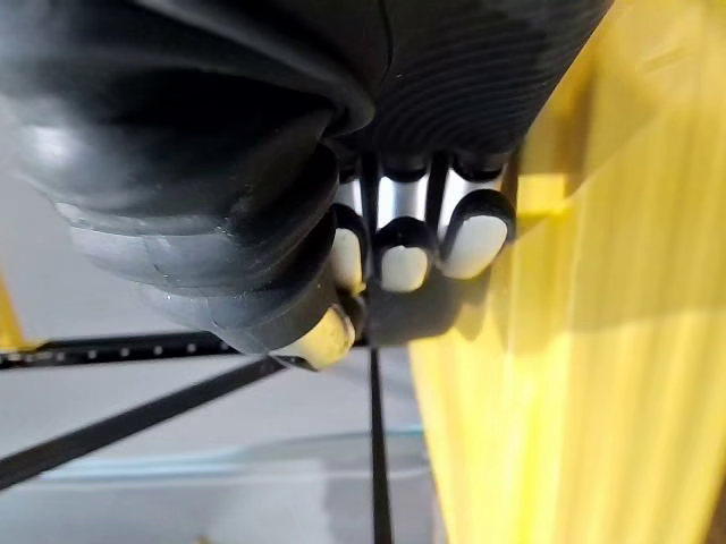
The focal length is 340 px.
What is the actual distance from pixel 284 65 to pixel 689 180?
0.399 feet

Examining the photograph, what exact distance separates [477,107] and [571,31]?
0.067 ft

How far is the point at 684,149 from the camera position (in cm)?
9.9

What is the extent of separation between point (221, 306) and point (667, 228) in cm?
13.1

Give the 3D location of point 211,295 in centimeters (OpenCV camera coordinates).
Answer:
(-2.8, 0.2, 6.7)

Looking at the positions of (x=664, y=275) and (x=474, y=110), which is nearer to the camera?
(x=474, y=110)

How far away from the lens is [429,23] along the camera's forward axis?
6.0 centimetres

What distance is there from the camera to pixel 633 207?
0.10 meters

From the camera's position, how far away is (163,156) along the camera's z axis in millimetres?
41

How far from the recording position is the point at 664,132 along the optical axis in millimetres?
100

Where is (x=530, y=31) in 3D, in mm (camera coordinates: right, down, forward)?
(33, -47, 63)

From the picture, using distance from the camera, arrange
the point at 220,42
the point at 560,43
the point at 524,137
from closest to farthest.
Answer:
the point at 220,42, the point at 560,43, the point at 524,137

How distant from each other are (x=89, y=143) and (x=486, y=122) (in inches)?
3.04

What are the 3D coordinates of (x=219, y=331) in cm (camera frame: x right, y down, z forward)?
(-2.9, 1.0, 7.5)

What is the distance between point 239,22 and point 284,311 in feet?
0.16

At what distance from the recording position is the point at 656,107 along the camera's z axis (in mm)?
98

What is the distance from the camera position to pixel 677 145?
10.0 cm

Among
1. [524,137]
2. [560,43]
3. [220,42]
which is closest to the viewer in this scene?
[220,42]

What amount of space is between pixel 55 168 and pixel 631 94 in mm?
134

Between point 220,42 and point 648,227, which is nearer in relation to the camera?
point 220,42

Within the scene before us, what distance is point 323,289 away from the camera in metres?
0.08

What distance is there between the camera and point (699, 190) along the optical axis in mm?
100

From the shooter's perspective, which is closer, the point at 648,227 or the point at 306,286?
the point at 306,286
